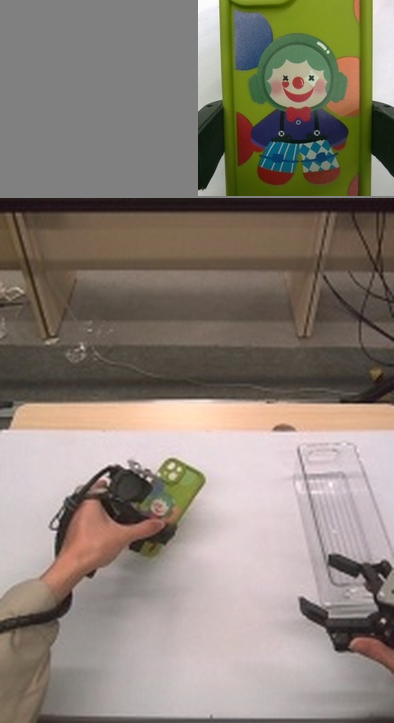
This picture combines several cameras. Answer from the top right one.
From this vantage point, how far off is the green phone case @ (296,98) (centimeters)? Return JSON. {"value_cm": 8.3}
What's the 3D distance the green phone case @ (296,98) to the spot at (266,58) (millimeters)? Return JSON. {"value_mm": 23}
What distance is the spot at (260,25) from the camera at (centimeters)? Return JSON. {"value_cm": 8.0}
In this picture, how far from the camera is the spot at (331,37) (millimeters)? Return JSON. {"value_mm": 83}
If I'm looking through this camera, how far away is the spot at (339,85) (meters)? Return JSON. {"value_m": 0.085}
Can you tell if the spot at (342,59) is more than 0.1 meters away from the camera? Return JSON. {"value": false}
